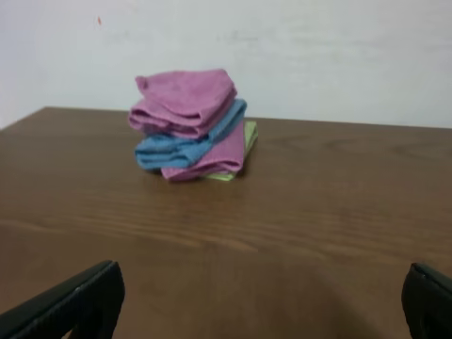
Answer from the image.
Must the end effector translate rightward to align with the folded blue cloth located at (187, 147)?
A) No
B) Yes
A
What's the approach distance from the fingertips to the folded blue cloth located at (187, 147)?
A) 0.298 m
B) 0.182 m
A
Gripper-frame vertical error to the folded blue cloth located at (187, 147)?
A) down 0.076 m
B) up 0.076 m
A
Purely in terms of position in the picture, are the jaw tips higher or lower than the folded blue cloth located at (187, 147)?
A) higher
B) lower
B
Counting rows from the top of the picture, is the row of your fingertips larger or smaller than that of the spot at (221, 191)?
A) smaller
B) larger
B
